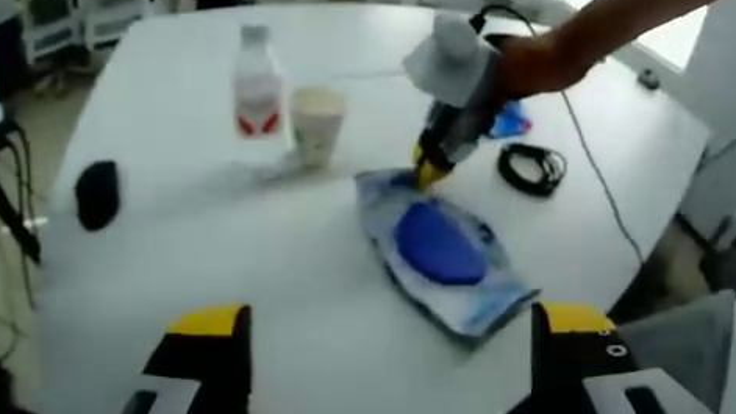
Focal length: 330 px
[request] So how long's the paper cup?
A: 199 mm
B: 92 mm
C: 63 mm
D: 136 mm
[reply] B
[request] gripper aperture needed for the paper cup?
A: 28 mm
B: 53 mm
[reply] B
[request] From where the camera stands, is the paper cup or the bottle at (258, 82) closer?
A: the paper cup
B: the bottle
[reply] B
